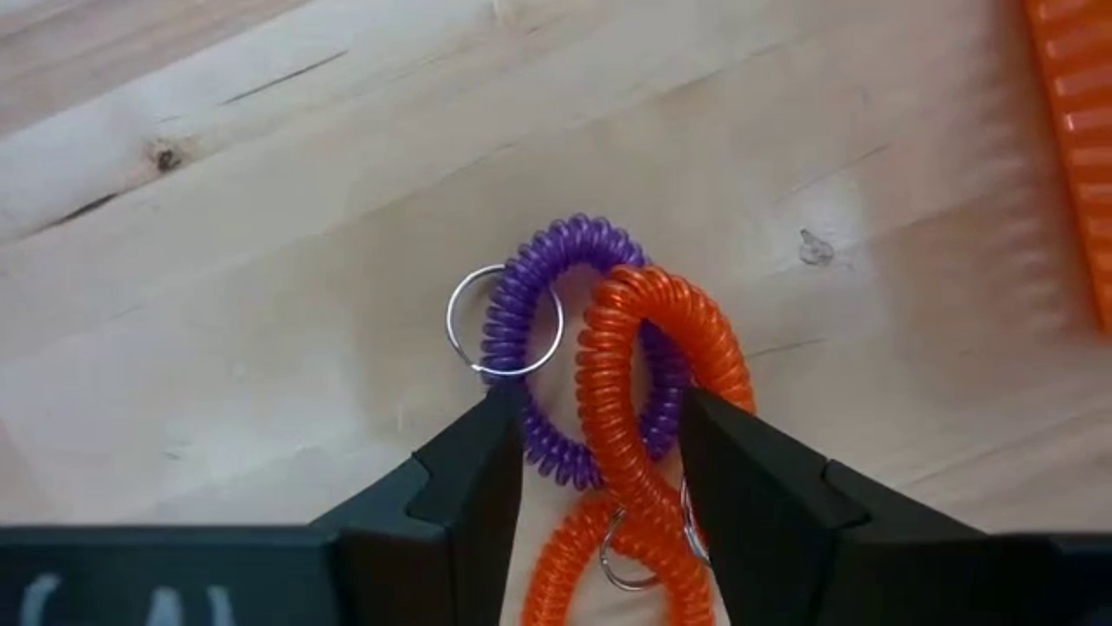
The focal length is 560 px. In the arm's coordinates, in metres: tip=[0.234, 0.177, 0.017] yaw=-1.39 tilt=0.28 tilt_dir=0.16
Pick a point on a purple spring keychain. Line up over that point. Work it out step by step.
Purple spring keychain: pixel (581, 240)
Where the gripper would land: (609, 408)
Gap right in the image ≈ -0.005 m
Gap up in the image ≈ 0.034 m
Image right, in the arm's axes = (cos(yaw), sin(yaw)) = (cos(-1.39), sin(-1.39)) = (0.180, -0.984)
Image up, in the arm's axes = (-sin(yaw), cos(yaw)) = (0.984, 0.180)
Move = gap right × image right + gap up × image up = -0.005 × (0.180, -0.984) + 0.034 × (0.984, 0.180) = (0.033, 0.011) m
New position = tip + move = (0.234, 0.177) + (0.033, 0.011) = (0.267, 0.188) m
Distance to move = √(0.033² + 0.011²) = 0.035 m
Lined up before the move (within 0.02 m)? 0.035 ≥ 0.02, so no
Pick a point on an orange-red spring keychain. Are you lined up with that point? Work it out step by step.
Orange-red spring keychain: pixel (638, 294)
Where the gripper would land: (609, 408)
Gap right in the image ≈ 0.006 m
Gap up in the image ≈ 0.023 m
Image right, in the arm's axes = (cos(yaw), sin(yaw)) = (cos(-1.39), sin(-1.39)) = (0.180, -0.984)
Image up, in the arm's axes = (-sin(yaw), cos(yaw)) = (0.984, 0.180)
Move = gap right × image right + gap up × image up = 0.006 × (0.180, -0.984) + 0.023 × (0.984, 0.180) = (0.024, -0.002) m
New position = tip + move = (0.234, 0.177) + (0.024, -0.002) = (0.258, 0.175) m
Distance to move = √(0.024² + (-0.002)²) = 0.024 m
Lined up (within 0.02 m)? 0.024 ≥ 0.02, so no
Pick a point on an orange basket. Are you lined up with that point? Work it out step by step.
Orange basket: pixel (1086, 93)
Where the gripper would land: (609, 408)
Gap right in the image ≈ 0.088 m
Gap up in the image ≈ 0.060 m
Image right, in the arm's axes = (cos(yaw), sin(yaw)) = (cos(-1.39), sin(-1.39)) = (0.180, -0.984)
Image up, in the arm's axes = (-sin(yaw), cos(yaw)) = (0.984, 0.180)
Move = gap right × image right + gap up × image up = 0.088 × (0.180, -0.984) + 0.060 × (0.984, 0.180) = (0.075, -0.076) m
New position = tip + move = (0.234, 0.177) + (0.075, -0.076) = (0.309, 0.101) m
Distance to move = √(0.075² + (-0.076)²) = 0.107 m
Lined up (within 0.02 m)? 0.107 ≥ 0.02, so no
